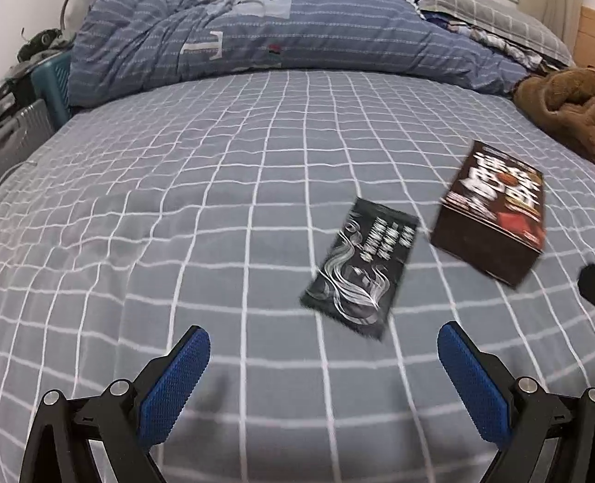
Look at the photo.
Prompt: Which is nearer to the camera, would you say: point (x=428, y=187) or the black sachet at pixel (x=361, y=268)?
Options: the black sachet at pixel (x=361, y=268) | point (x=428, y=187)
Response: the black sachet at pixel (x=361, y=268)

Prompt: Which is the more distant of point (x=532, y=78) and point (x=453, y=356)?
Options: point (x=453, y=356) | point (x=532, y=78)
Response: point (x=532, y=78)

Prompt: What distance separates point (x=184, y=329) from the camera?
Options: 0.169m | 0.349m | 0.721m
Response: 0.169m

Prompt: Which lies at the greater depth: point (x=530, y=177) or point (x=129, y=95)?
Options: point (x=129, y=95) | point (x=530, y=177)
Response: point (x=129, y=95)

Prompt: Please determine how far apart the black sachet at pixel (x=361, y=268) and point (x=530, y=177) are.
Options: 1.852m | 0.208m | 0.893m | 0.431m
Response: 0.208m

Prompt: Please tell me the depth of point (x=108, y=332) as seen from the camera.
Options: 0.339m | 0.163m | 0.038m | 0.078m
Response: 0.163m

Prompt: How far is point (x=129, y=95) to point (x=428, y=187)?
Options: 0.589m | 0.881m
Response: 0.881m

